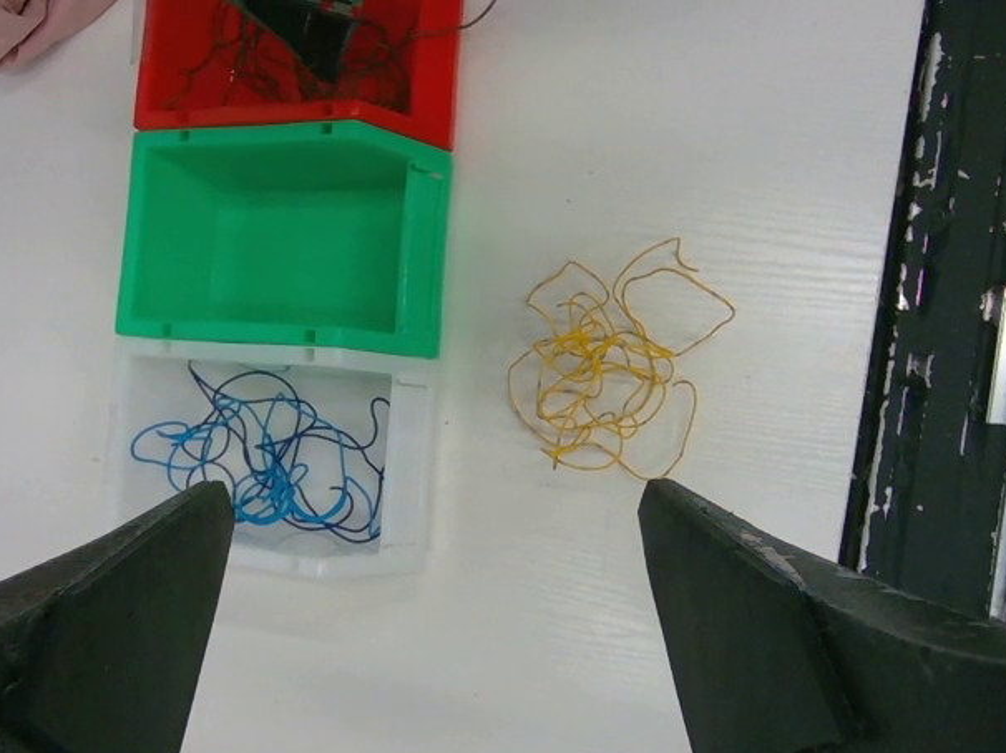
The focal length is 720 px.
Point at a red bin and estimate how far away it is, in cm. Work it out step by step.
Pixel: (223, 78)
Endpoints: (142, 55), (455, 75)
Apparent span = sqrt((455 - 142)**2 + (75 - 55)**2) = 314 px
True span ~ 18.2 cm
Distance = focal length * true span / apparent span = 720 * 18.2 / 314 = 41.7 cm
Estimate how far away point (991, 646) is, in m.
0.064
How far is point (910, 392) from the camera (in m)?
0.373
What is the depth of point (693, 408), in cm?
39.8
